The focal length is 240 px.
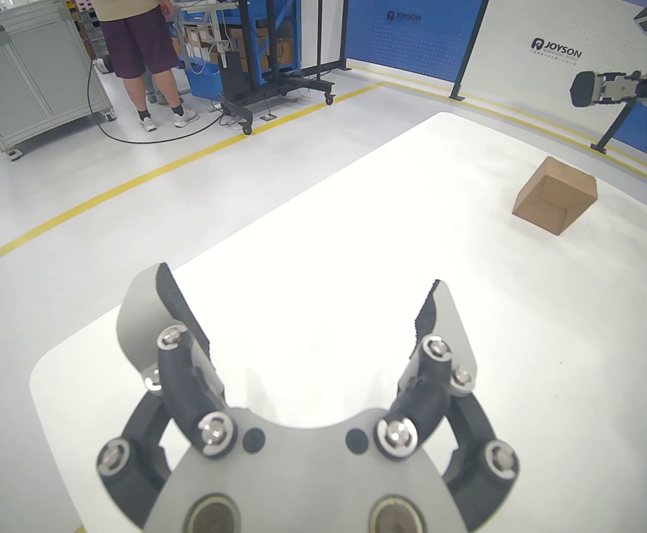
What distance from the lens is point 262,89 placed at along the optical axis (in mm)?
2047

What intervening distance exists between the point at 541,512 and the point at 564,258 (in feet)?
1.144

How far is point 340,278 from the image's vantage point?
0.309 metres

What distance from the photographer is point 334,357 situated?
247 mm

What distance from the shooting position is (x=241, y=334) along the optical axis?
25.9 centimetres

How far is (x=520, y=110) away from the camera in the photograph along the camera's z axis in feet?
7.258

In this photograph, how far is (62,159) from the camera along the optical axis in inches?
67.57

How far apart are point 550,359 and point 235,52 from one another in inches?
96.63

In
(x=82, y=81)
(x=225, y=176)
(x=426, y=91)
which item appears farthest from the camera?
(x=426, y=91)

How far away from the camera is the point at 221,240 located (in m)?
1.191

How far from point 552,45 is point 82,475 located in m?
3.460

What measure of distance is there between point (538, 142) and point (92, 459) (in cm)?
307.2

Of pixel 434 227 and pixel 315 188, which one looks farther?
pixel 315 188

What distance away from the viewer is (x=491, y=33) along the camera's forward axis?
1978 mm

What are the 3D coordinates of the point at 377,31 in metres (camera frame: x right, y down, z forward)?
(0.786, -2.741, 2.590)

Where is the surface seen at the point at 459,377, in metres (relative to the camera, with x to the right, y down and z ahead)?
(0.050, 0.035, 0.078)

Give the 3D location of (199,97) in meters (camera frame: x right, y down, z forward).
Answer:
(-1.159, -1.836, 2.464)

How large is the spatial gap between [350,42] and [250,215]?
3.117m

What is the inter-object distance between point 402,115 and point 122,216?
2.383m

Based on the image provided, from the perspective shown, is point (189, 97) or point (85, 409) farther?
point (189, 97)

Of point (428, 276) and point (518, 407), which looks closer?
point (518, 407)

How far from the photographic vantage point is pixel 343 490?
49 mm

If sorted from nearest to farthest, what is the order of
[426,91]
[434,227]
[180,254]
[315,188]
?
1. [434,227]
2. [315,188]
3. [180,254]
4. [426,91]
